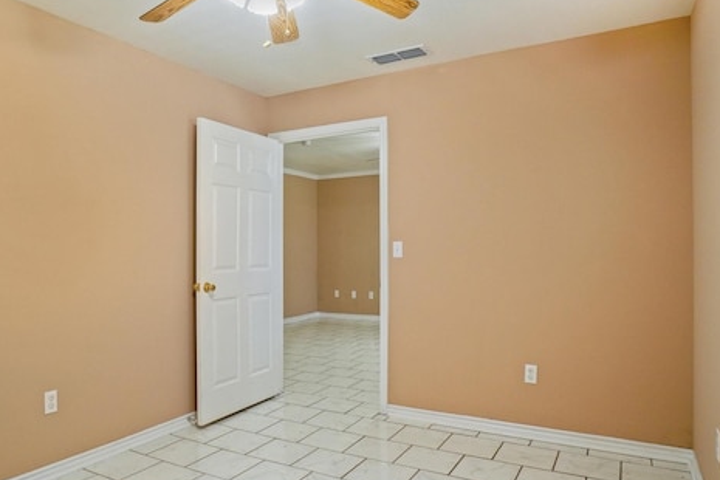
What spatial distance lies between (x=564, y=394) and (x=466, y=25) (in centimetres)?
221

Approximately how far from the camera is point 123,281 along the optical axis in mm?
2883

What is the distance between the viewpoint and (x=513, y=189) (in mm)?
3302

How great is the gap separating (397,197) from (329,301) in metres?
4.97

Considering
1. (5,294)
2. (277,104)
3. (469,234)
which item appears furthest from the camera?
(277,104)

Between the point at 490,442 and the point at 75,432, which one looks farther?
the point at 490,442

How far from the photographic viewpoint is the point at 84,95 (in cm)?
270

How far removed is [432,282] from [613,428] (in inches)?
52.1

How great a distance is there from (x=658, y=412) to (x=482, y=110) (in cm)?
202

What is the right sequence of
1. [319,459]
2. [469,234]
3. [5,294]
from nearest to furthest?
[5,294] < [319,459] < [469,234]

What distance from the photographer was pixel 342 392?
4.17 m

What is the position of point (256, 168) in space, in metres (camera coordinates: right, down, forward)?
(-0.79, -0.54, 3.79)

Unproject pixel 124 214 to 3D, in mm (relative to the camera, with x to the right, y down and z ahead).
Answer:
(-1401, -152, 2907)

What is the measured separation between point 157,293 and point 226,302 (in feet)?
1.69

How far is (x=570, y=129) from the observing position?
3.18 metres

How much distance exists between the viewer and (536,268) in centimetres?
324

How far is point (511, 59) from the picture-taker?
10.9ft

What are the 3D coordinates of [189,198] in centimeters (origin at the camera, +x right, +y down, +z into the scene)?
(-116, -28, 337)

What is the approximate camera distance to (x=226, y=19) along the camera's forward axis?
2.71m

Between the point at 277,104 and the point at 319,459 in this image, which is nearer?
the point at 319,459

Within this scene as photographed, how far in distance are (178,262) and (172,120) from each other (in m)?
0.94

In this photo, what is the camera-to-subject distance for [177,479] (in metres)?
2.49

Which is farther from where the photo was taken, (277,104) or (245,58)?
(277,104)
